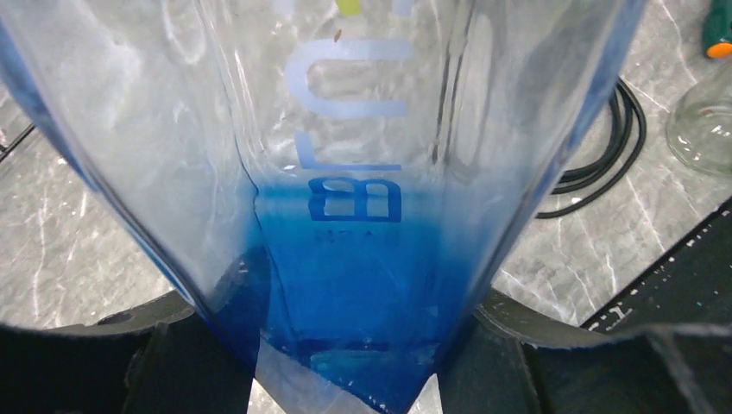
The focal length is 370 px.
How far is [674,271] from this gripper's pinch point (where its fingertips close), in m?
0.291

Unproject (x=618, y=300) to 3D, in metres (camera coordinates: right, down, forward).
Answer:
(0.202, 0.073, 0.293)

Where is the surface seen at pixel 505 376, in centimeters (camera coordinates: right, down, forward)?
(2.5, 3.0, 6.6)

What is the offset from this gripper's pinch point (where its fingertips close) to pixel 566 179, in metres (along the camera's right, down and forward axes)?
(0.175, -0.042, 0.161)

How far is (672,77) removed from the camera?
1.078ft

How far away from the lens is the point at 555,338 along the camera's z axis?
2.45 inches

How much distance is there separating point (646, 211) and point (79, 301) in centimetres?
51.3

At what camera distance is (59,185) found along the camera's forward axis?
0.380m

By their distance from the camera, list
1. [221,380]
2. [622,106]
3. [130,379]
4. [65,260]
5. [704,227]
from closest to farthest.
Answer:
[130,379] → [221,380] → [704,227] → [622,106] → [65,260]

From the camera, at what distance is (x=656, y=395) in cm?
3.7

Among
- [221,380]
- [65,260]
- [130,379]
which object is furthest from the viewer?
[65,260]

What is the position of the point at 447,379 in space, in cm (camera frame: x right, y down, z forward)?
(2.4, 5.0, 10.8)

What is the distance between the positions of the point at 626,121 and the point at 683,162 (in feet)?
0.187

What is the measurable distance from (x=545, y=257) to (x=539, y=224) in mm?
28

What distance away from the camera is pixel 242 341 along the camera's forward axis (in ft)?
0.343

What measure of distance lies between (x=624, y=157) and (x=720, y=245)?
0.318 feet

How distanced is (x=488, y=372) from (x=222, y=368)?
64mm

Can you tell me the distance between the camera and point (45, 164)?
388 millimetres

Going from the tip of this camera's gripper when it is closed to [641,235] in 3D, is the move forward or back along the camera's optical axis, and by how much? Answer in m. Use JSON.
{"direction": "forward", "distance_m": 0.153}

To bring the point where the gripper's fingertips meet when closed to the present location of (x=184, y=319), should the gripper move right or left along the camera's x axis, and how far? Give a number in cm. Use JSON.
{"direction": "left", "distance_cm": 3.1}

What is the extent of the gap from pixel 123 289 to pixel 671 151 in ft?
1.653

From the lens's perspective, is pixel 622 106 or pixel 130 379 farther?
pixel 622 106

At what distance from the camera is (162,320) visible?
0.239ft

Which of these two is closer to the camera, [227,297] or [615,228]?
[227,297]

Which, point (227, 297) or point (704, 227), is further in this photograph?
point (704, 227)

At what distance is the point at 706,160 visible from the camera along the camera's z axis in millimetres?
309

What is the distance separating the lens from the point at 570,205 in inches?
12.30
